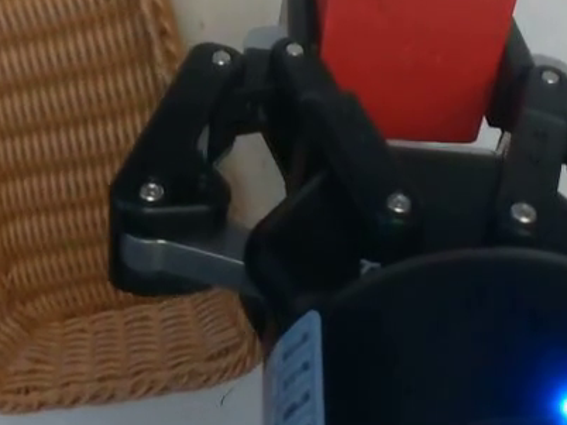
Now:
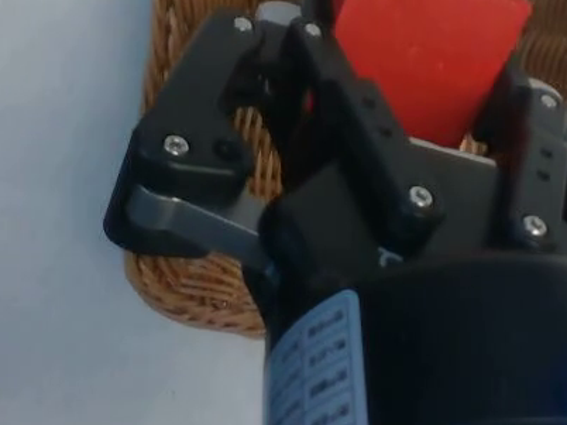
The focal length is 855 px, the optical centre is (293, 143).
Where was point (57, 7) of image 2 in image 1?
out of view
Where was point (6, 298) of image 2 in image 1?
out of view
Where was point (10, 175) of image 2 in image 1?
out of view
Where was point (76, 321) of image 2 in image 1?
out of view
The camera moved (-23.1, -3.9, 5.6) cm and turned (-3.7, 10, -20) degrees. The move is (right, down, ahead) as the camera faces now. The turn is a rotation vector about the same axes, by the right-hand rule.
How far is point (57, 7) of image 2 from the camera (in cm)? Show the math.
In image 1: out of view, so can't triangulate
Depth by eye ≈ 41.2 cm
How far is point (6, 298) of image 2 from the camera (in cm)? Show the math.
In image 1: out of view, so can't triangulate
Depth by eye ≈ 48.3 cm
